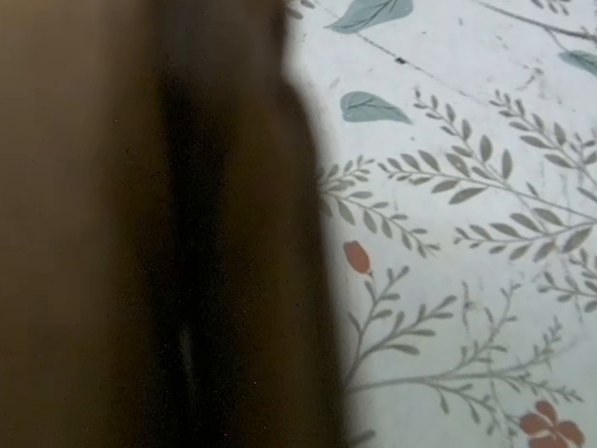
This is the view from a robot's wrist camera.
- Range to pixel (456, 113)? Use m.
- 0.201m
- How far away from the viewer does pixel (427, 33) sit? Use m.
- 0.208m
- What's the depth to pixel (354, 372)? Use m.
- 0.174m
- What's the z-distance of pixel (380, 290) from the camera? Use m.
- 0.181m
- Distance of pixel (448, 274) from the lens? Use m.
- 0.186m
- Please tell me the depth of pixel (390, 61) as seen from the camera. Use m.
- 0.203m
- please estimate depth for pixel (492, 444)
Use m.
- 0.176m
